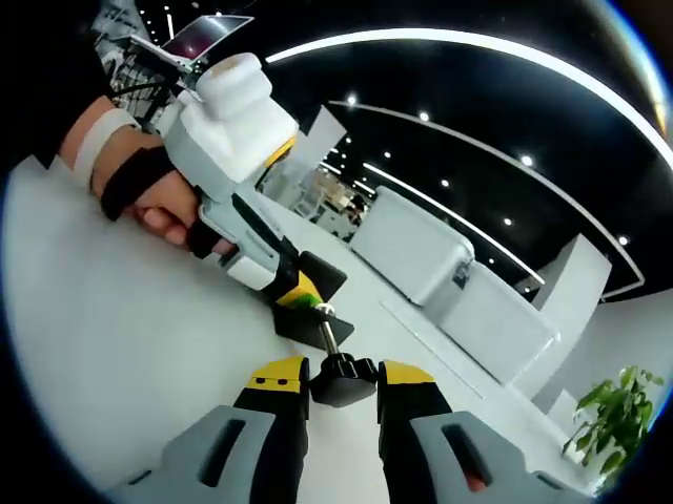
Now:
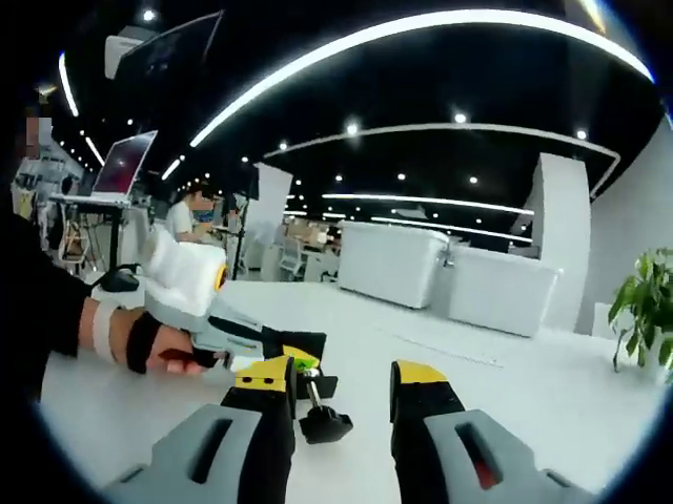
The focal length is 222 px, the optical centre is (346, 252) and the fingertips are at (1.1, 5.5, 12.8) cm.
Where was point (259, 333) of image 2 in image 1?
[279, 241]
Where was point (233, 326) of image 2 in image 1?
[255, 219]
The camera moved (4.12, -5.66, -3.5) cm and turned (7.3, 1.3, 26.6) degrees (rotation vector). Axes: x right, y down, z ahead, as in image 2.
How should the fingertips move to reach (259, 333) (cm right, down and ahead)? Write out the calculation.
Same point in image 1: (279, 241)
Lens distortion: too large to triangulate
Depth ≈ 21.4 cm
Right of the camera ≈ -9.3 cm
Down from the camera ≈ 8.7 cm
Offset = (right, down, depth) - fingertips = (-9.3, 8.7, 21.4) - (1.1, 5.5, 12.8) = (-10.4, 3.2, 8.6) cm
Is that point where the fingertips would close? no
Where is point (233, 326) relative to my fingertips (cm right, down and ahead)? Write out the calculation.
Same point in image 1: (255, 219)
Lens distortion: too large to triangulate
Depth ≈ 20.3 cm
Right of the camera ≈ -11.8 cm
Down from the camera ≈ 7.7 cm
Offset = (right, down, depth) - fingertips = (-11.8, 7.7, 20.3) - (1.1, 5.5, 12.8) = (-12.9, 2.2, 7.5) cm
Is that point where the fingertips would close? no
